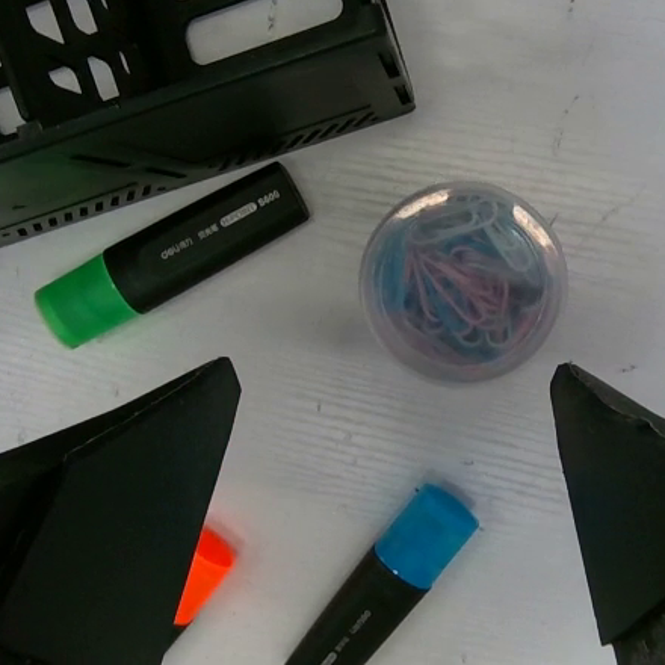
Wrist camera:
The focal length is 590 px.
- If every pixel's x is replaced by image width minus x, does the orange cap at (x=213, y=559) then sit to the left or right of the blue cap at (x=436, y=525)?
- Right
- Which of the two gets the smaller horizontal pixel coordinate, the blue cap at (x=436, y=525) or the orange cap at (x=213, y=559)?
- The orange cap
